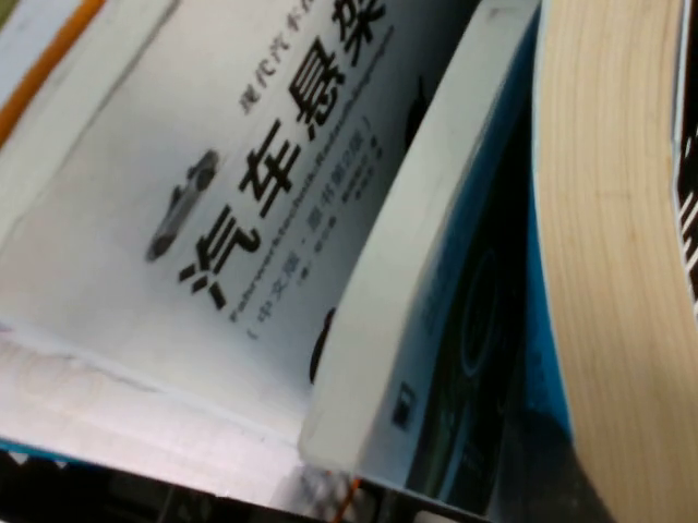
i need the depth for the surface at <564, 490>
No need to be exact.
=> Depth: 9 cm.
